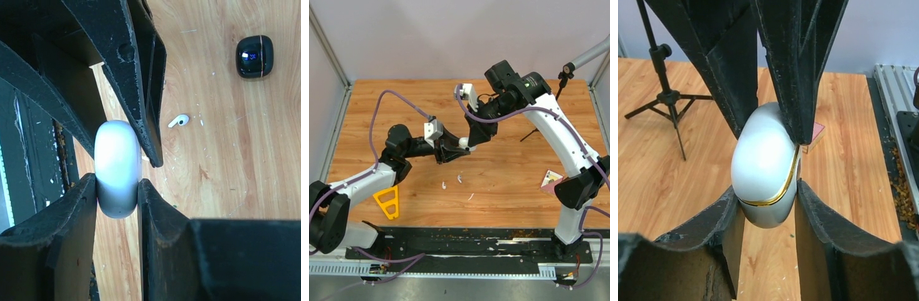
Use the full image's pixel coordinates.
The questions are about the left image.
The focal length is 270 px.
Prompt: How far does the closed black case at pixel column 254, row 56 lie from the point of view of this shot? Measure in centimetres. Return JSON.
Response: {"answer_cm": 35.3}

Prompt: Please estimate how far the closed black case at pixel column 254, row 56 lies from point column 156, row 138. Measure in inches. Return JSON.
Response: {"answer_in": 10.0}

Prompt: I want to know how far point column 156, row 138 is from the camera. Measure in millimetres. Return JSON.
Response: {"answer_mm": 165}

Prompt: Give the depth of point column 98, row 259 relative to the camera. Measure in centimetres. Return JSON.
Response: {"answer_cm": 45.8}

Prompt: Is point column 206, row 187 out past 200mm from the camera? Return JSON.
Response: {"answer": true}

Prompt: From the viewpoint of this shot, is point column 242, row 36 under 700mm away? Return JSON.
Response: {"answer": true}

